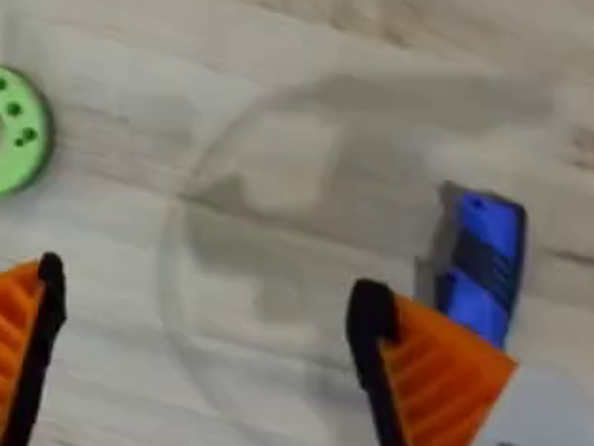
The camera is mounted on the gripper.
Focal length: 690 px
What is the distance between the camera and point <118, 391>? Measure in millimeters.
Around 485 millimeters.
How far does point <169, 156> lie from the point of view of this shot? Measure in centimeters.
Around 46.7 centimeters.
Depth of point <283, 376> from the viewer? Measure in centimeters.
Around 49.2 centimeters.
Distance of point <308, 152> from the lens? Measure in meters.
Around 0.473 meters.
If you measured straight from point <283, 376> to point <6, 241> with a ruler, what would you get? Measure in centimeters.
Around 21.8 centimeters.
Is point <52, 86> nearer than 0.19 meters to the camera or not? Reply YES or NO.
NO.
